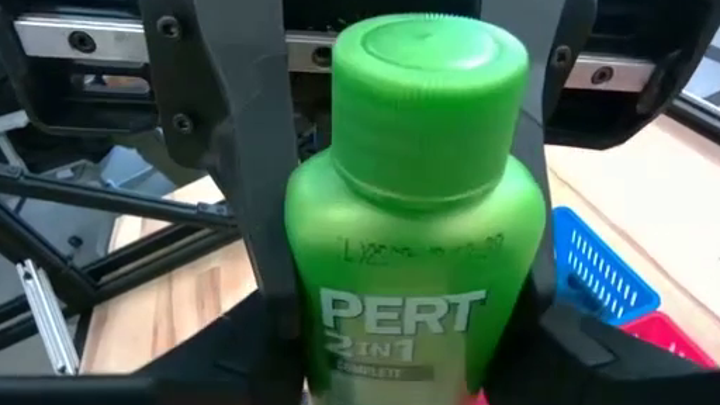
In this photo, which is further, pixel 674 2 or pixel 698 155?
pixel 698 155

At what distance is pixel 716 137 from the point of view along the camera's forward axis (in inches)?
17.98

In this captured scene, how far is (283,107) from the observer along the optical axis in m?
0.083

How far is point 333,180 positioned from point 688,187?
478 mm

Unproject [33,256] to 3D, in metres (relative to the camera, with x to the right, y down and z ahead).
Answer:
(-0.386, 0.064, 0.529)

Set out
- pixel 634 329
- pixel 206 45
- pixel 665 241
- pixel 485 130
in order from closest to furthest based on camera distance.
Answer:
pixel 485 130, pixel 206 45, pixel 634 329, pixel 665 241

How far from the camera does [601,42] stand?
134 mm

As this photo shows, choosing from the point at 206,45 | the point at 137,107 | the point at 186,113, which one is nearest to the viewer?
the point at 206,45

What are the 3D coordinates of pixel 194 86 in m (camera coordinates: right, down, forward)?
(-0.040, -0.028, 0.109)

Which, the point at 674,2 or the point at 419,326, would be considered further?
the point at 674,2

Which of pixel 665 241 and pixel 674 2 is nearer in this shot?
pixel 674 2

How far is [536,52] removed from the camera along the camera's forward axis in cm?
10.1

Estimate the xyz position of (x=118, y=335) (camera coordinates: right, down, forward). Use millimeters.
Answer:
(-293, 161, 546)

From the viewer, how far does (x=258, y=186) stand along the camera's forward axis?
76 millimetres

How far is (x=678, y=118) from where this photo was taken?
494 mm

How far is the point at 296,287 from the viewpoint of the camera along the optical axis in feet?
0.238

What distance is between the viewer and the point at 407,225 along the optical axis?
0.060m

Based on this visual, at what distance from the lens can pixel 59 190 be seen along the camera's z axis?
494mm

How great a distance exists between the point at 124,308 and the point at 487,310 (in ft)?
2.014

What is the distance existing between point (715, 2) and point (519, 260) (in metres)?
0.103

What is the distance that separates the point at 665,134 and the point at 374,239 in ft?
1.756

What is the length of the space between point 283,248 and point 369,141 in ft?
0.086

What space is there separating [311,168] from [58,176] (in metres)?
0.552
